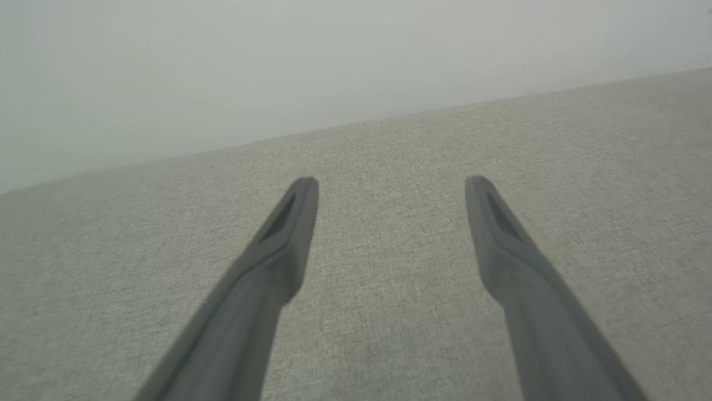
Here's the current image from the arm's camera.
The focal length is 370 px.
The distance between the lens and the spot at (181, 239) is 26.6 centimetres.
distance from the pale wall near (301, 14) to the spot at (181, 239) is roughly 35.0 centimetres
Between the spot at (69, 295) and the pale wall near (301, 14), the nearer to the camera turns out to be the spot at (69, 295).
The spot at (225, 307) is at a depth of 7.3 centimetres.
